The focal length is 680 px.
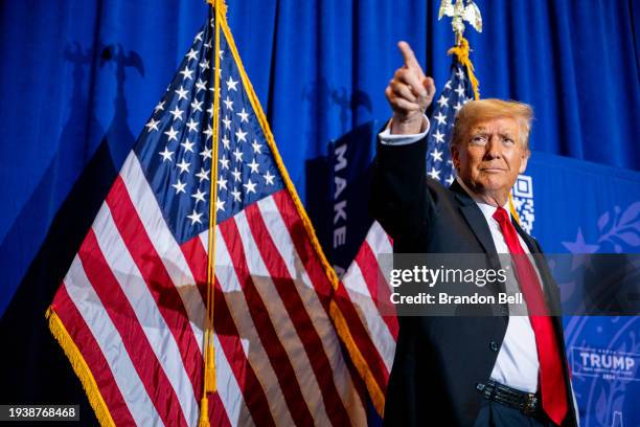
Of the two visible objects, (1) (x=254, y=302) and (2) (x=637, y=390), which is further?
(2) (x=637, y=390)

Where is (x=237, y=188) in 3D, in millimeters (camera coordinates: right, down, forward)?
(-282, -84, 2342)

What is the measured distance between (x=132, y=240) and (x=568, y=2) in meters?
2.98

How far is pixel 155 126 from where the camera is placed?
2.25 meters

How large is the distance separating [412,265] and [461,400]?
0.28 metres

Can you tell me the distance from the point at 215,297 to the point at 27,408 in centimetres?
76

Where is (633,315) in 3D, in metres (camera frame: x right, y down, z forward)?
(1.25, 0.41, 2.72)

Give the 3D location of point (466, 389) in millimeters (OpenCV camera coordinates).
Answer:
(269, 323, 1249)

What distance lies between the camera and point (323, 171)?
9.46ft

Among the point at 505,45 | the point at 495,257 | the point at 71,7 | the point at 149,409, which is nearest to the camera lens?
the point at 495,257

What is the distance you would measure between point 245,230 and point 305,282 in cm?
27

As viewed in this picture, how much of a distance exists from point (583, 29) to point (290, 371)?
108 inches

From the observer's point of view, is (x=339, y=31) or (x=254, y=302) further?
(x=339, y=31)

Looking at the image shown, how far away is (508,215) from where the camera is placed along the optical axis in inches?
62.0

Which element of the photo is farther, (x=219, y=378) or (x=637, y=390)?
(x=637, y=390)

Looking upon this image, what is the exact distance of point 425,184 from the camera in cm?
120

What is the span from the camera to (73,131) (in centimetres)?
259

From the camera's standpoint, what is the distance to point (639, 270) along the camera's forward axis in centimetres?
264

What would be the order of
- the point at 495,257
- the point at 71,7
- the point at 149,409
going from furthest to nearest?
the point at 71,7
the point at 149,409
the point at 495,257

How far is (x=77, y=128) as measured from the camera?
2596 mm

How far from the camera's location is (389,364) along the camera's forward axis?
2.32m

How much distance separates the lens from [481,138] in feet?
5.17

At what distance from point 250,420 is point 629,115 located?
2874 millimetres
